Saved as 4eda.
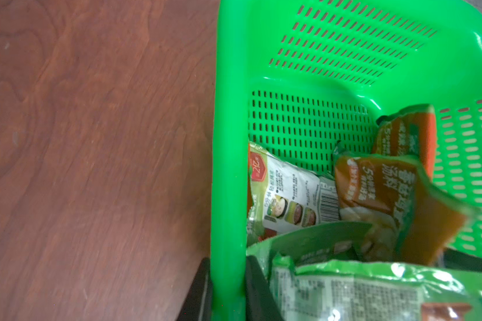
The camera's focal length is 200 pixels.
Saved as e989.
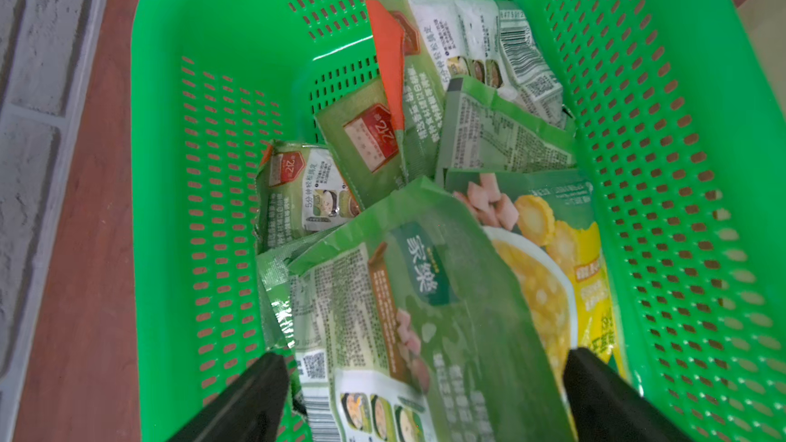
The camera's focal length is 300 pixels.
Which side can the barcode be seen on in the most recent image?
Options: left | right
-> right
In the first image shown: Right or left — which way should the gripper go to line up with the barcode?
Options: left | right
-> right
